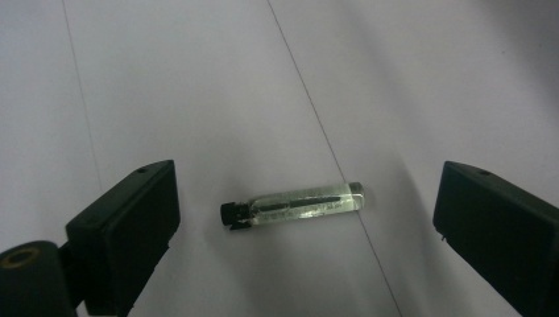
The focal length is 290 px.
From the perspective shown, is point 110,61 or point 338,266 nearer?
point 338,266

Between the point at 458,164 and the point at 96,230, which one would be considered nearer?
the point at 96,230

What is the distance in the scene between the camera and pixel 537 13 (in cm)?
12.6

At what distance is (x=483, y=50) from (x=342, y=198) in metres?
0.091

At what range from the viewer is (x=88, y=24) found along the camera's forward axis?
0.434 feet

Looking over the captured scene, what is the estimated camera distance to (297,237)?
109 millimetres

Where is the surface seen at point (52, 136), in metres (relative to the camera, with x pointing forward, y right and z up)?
(0.120, -0.096, 0.009)

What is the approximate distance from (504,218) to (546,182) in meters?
0.065

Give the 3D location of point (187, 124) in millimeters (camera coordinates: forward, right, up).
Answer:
(121, -38, 14)

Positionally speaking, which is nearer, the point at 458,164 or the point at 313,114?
the point at 458,164

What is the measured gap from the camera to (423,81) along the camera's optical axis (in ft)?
0.399

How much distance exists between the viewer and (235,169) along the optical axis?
4.56 inches

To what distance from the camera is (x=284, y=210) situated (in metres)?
0.104

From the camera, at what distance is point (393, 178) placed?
113 mm

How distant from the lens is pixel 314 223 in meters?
0.110

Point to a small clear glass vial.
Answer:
(297, 204)

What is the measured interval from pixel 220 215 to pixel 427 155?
0.276 feet

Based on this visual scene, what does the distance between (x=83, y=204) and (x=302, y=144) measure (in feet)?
0.299
